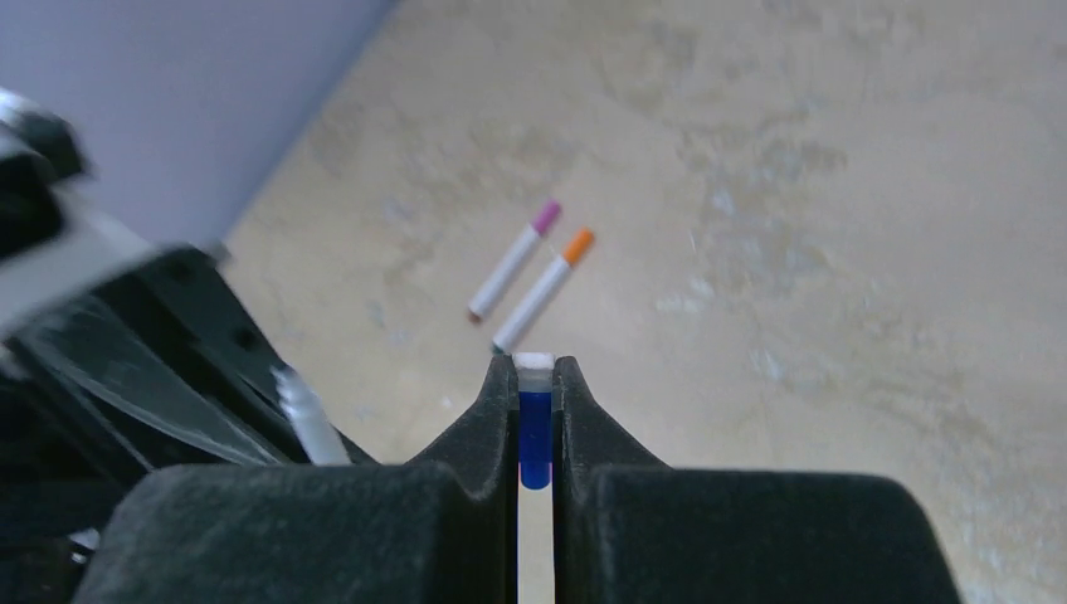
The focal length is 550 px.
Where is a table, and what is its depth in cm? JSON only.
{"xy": [817, 189], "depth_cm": 38.6}
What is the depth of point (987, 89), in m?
0.37
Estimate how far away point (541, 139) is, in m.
0.51
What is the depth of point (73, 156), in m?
0.18
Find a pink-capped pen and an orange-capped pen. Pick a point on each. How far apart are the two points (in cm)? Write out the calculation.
Pink-capped pen: pixel (515, 259), depth ≈ 45.8 cm
Orange-capped pen: pixel (544, 290), depth ≈ 43.9 cm
Difference in the image plane ≈ 3.6 cm
Depth difference = 45.8 − 43.9 = 1.9 cm
Straight-line distance = √(difference in the image plane² + depth difference²) = √(3.6² + 1.9²) = 4.1 cm
